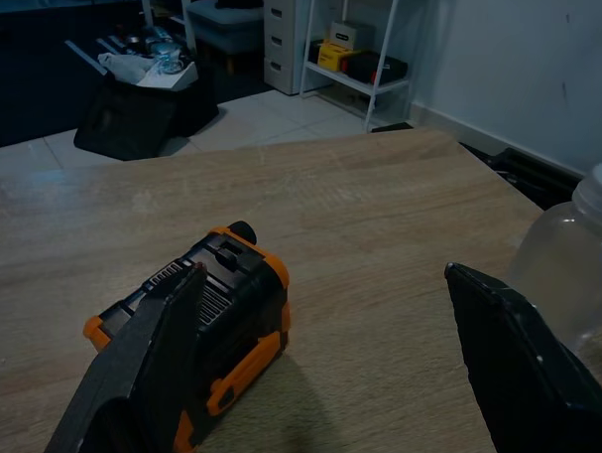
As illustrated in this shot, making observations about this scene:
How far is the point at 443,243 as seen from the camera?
30.2cm

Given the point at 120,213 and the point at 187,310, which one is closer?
the point at 187,310

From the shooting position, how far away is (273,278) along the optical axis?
181 millimetres

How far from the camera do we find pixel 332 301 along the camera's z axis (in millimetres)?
248

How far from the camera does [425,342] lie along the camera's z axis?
0.229 meters

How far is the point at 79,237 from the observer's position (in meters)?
0.280

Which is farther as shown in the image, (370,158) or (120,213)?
(370,158)

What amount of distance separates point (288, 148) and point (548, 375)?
35.1 cm

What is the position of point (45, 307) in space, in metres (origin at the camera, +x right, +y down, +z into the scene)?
(-0.153, 0.048, 0.231)

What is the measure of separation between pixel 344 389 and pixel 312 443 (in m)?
0.032

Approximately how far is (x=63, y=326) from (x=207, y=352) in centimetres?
12.1

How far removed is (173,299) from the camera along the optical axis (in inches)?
3.24

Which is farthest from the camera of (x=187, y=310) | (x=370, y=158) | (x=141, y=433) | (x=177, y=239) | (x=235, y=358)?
(x=370, y=158)

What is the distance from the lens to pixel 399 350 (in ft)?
0.730

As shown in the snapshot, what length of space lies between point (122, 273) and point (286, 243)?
4.41 inches

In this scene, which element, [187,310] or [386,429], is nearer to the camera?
[187,310]

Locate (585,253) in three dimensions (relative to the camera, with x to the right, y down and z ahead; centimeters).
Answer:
(13.5, 1.3, 18.6)

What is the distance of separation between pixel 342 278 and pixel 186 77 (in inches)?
57.81

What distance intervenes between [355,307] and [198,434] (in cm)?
11.6

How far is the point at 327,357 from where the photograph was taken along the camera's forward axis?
0.216m

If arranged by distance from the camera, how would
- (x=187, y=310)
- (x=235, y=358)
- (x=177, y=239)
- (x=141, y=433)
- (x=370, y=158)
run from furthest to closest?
1. (x=370, y=158)
2. (x=177, y=239)
3. (x=235, y=358)
4. (x=187, y=310)
5. (x=141, y=433)

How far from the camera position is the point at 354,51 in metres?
1.653

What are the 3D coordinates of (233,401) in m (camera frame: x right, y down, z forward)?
(-0.032, 0.084, 0.187)
